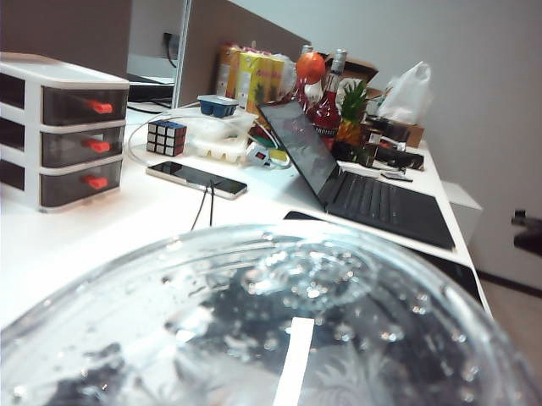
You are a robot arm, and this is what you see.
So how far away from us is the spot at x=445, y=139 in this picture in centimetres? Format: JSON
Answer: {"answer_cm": 199}
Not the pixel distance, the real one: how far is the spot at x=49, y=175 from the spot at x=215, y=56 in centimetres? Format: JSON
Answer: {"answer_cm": 70}
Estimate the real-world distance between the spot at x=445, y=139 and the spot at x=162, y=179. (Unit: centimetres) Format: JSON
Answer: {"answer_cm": 173}
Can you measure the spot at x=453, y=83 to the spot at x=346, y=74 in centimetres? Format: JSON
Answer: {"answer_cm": 57}
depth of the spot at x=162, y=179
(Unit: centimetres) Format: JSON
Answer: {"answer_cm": 65}
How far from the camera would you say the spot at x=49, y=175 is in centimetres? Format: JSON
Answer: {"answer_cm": 44}
